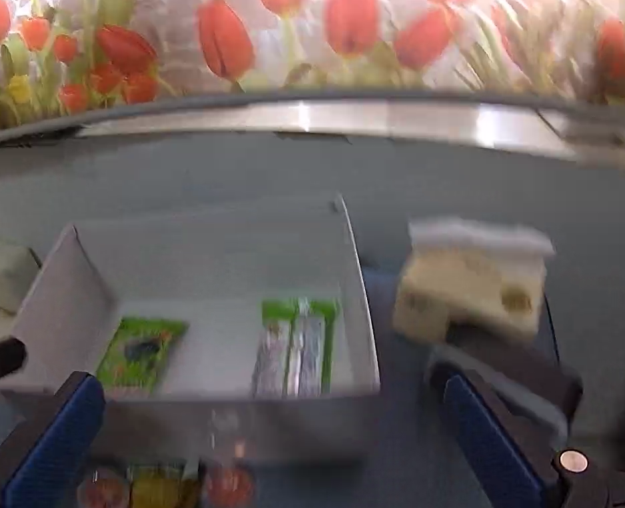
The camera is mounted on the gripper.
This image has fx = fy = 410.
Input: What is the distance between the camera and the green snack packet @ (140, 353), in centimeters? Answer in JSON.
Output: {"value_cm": 38.0}
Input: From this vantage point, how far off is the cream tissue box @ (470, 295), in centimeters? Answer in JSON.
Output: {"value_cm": 34.1}
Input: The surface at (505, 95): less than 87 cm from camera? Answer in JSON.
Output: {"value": true}
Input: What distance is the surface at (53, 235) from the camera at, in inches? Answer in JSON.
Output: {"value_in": 28.3}
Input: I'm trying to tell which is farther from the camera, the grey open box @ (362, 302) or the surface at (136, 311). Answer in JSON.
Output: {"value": "surface at (136, 311)"}
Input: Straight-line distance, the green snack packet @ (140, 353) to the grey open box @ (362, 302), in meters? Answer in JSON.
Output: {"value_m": 0.233}
